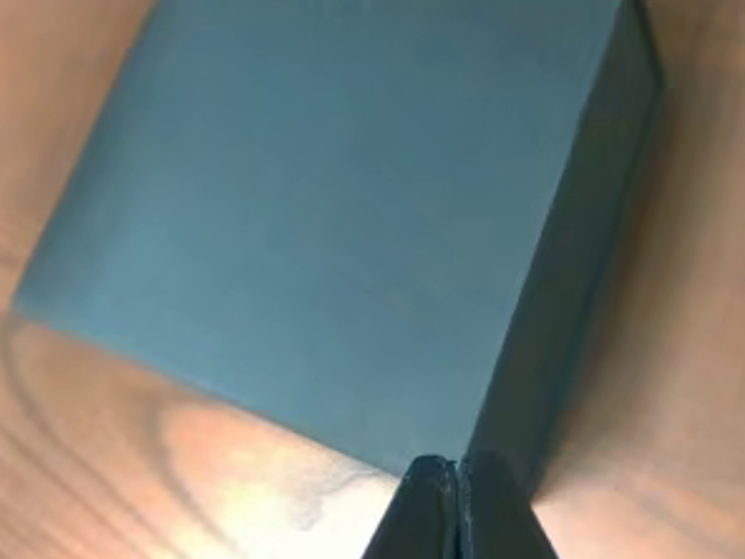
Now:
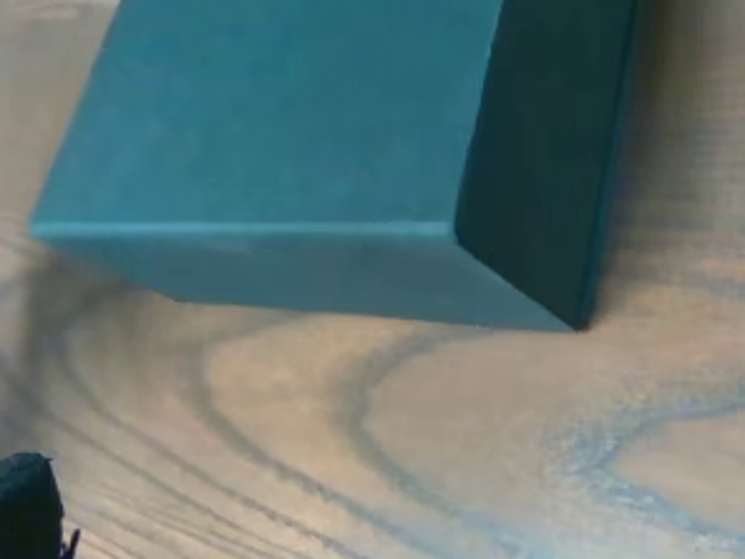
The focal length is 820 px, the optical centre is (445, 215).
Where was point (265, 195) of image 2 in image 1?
[276, 384]
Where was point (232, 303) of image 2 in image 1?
hidden
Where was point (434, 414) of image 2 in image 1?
hidden
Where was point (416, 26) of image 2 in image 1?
[441, 267]
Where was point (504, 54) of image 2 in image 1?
[517, 321]
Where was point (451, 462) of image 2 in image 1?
out of view
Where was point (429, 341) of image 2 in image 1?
hidden
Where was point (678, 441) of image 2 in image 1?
out of view
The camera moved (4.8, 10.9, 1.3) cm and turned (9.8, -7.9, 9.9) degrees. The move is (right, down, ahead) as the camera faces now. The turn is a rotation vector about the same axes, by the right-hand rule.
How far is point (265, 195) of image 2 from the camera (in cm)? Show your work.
Same point in image 1: (276, 384)
Lens distortion: small
Without the rotation = (276, 384) rotated by (-9.8, 7.9, -9.9) degrees = (430, 551)
Parallax in y = 551 − 195 = 356 px
Pixels from centre = 551 − 215 = 336 px
Depth = (focal length × move down − pixels from centre × move ahead) / parallax = (820 × 10.9 − 336 × 1.3) / 356 = (8938 − 436.8) / 356 = 8501.2 / 356 = 23.9 cm
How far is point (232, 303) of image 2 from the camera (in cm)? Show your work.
Same point in image 1: hidden, so can't triangulate
Depth by eye ≈ 34.7 cm
